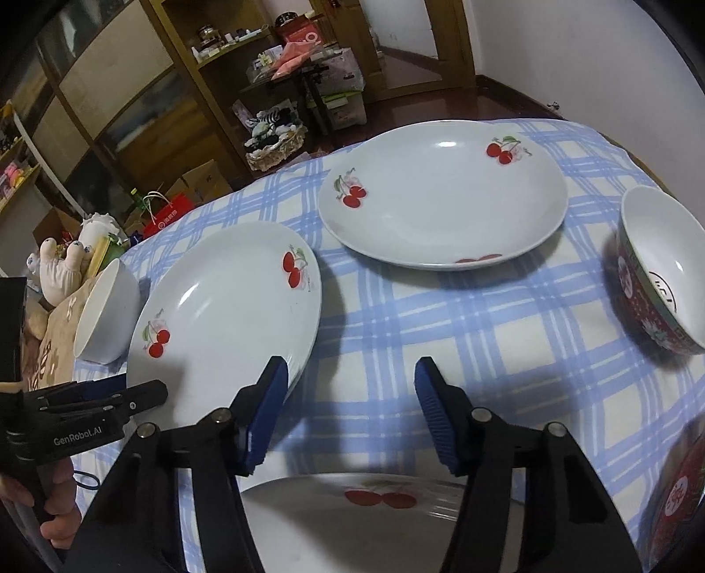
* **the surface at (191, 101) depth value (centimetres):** 84.3
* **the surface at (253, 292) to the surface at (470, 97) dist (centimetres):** 188.8
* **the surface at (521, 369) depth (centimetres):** 11.2
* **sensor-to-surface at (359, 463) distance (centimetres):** 11.2
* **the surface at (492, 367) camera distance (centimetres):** 11.9
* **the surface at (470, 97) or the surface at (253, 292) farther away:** surface at (470, 97)
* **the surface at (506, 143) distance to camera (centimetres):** 18.5
